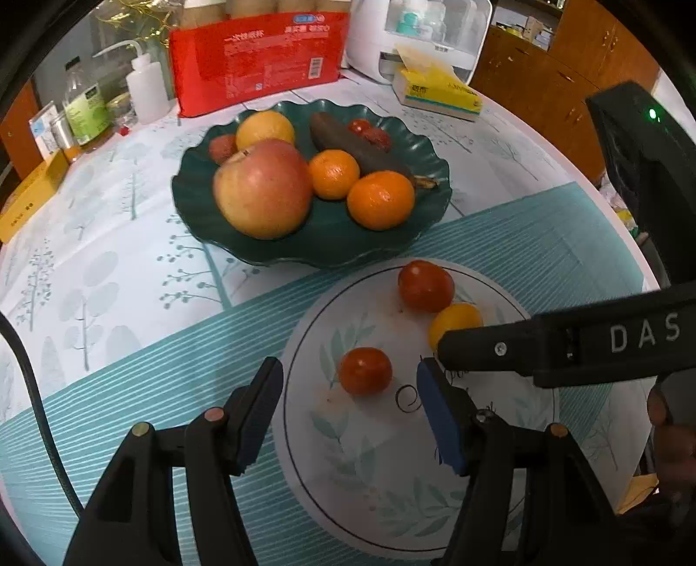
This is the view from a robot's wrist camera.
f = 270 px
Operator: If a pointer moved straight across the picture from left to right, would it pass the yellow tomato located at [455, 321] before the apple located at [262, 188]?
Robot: no
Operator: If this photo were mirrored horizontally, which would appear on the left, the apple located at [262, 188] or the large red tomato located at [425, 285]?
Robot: the large red tomato
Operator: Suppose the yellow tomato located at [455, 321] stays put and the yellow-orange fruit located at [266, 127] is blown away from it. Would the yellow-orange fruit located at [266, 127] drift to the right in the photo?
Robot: no
